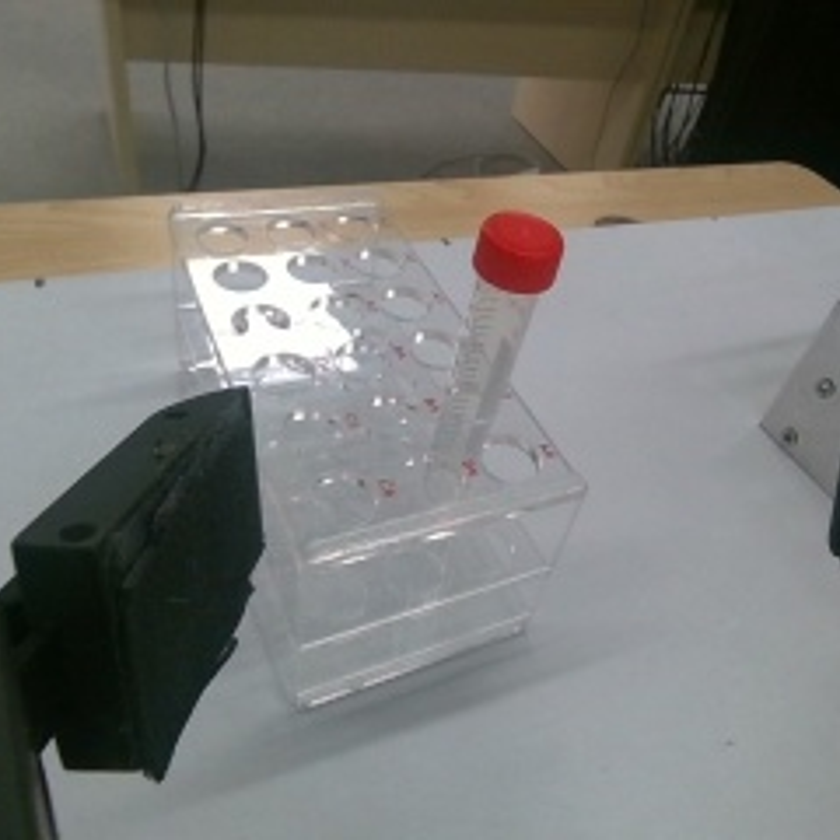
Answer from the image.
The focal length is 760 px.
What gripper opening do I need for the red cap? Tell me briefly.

Roughly 1.9 cm.

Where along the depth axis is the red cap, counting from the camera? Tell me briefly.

Depth: 17.8 cm.

